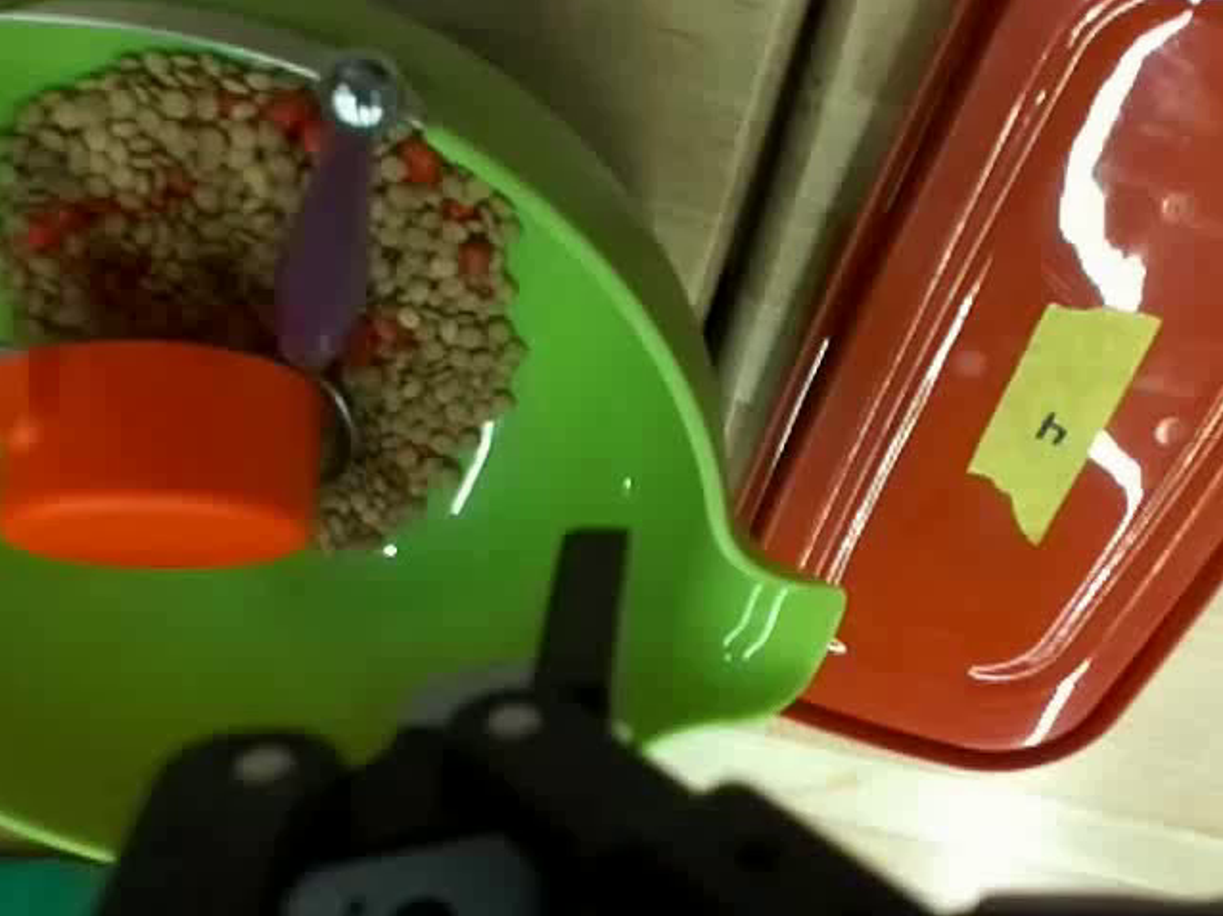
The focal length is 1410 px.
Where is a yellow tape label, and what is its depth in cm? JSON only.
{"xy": [1084, 353], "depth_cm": 31.2}
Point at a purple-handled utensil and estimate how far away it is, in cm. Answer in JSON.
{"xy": [326, 257], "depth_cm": 24.6}
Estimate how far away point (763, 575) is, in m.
0.255
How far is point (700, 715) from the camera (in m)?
0.269
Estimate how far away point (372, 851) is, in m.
0.109
